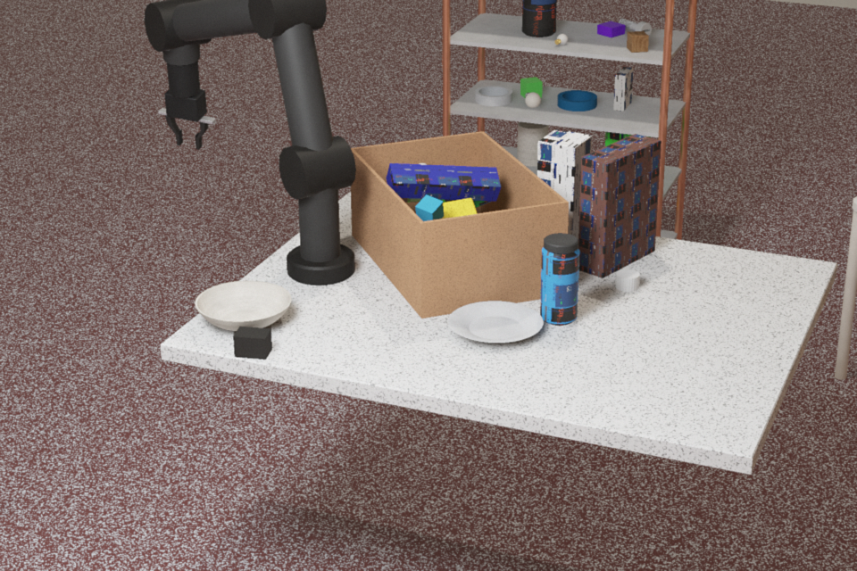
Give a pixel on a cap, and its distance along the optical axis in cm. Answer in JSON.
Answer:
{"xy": [628, 280], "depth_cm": 272.3}

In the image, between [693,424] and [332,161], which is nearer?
[693,424]

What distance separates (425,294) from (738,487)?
1.106 m

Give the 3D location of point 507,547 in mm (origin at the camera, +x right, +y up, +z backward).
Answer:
(158, -524, -3206)

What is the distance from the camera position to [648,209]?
2.830 metres

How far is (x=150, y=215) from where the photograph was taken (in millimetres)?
4818

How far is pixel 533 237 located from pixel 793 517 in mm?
1030

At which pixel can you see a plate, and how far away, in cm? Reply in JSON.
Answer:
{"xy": [495, 321], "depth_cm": 262.0}

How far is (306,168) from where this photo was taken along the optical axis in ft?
8.755

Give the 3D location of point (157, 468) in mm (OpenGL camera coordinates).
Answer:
(-589, -399, -3488)

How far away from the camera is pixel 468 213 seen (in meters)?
2.780

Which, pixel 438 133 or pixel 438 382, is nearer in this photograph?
pixel 438 382

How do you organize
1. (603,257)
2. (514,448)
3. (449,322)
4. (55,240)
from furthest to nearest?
(55,240) > (514,448) > (603,257) > (449,322)

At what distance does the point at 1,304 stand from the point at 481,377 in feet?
7.135

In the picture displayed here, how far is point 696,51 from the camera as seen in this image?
6.358 m

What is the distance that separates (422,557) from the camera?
317.6cm

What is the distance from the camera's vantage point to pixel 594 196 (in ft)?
8.973

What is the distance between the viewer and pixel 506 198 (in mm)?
2896

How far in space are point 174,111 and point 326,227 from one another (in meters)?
0.523
